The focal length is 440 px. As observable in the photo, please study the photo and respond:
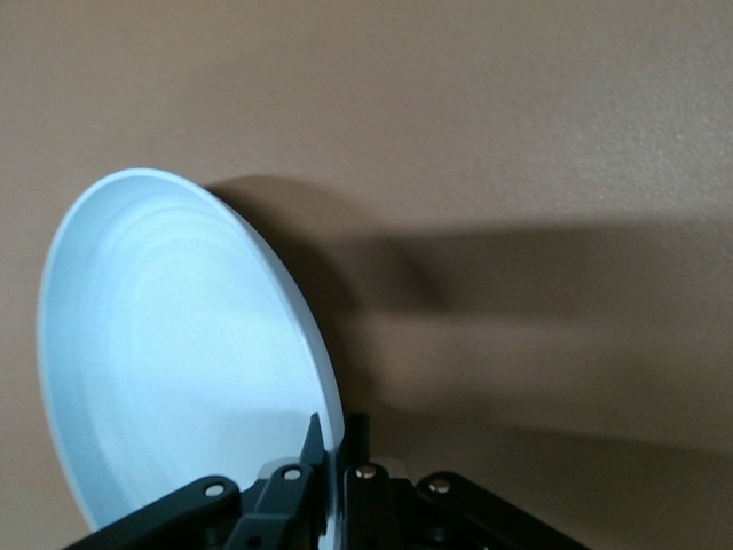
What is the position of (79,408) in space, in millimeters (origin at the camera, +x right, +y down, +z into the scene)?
(-153, 69, 231)

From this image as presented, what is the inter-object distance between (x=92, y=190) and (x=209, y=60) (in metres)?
0.07

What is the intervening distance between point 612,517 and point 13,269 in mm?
331

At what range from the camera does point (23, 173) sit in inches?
9.92

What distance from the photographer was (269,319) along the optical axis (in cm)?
17.8

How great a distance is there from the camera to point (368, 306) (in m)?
0.16

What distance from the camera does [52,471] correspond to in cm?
27.8

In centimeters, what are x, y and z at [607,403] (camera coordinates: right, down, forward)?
(7.0, 3.7, 12.9)

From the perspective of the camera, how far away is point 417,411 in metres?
0.16

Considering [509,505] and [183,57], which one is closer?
[509,505]

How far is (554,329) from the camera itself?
13.4cm

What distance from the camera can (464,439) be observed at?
150 millimetres

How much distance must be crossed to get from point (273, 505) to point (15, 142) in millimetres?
268

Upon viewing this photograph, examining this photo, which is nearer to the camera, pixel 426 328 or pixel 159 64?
pixel 426 328

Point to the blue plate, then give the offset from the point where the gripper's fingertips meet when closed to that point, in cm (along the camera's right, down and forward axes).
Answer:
(171,356), offset (-8.3, -2.2, 4.6)

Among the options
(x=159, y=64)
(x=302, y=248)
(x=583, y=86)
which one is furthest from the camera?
(x=159, y=64)

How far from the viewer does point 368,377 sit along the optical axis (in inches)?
6.48

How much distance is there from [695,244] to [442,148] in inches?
2.95
